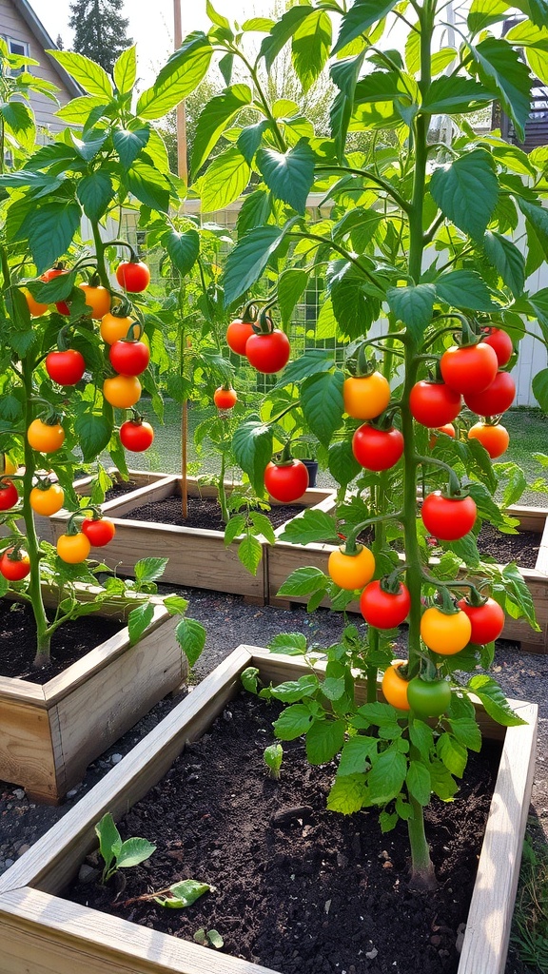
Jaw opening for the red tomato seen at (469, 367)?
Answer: 0.07 meters.
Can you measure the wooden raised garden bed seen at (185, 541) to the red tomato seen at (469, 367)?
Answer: 1.90 meters.
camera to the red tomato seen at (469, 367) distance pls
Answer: 1.24 meters.
